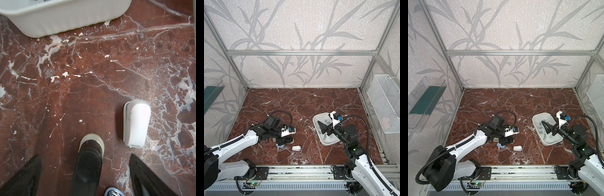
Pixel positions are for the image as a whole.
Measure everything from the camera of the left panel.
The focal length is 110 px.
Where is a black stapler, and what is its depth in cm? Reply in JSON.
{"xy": [88, 166], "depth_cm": 11.1}
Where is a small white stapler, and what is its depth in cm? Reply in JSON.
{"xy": [135, 124], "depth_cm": 13.8}
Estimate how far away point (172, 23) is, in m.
0.201
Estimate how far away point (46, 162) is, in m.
0.172
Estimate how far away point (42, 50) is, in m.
0.217
